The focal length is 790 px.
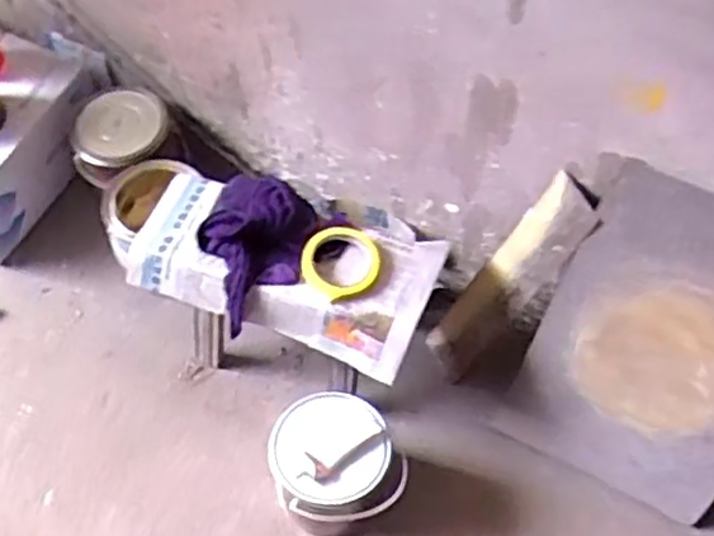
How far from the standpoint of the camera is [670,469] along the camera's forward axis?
1.064 metres

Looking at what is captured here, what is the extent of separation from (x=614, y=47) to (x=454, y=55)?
0.176m

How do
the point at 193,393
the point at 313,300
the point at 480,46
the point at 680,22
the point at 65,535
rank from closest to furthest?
the point at 680,22
the point at 480,46
the point at 313,300
the point at 65,535
the point at 193,393

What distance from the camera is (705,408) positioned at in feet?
3.321

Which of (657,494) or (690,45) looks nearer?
(690,45)

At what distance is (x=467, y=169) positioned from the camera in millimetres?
1088

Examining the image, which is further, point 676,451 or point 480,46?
point 676,451

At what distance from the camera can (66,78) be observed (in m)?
1.390

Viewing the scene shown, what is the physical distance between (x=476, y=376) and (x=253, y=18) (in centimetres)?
62.0

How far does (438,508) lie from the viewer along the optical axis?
44.06 inches

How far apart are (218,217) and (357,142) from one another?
0.247 m

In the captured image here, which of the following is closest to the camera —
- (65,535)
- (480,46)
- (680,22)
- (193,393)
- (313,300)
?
(680,22)

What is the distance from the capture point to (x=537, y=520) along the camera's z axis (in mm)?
1105

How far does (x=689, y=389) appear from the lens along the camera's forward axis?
1.008m

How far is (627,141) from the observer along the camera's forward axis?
913 mm

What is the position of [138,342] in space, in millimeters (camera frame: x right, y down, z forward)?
(-356, 122, 1269)

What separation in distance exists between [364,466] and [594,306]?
357mm

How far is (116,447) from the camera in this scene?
1.180 m

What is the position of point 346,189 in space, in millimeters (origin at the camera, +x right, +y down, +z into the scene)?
(-17, -119, 1256)

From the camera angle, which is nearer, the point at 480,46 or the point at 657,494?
the point at 480,46

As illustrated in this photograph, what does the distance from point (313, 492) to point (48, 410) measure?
0.506 metres

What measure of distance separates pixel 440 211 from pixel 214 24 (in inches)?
16.19

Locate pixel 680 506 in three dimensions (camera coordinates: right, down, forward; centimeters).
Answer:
(45.0, 33.1, 107.5)
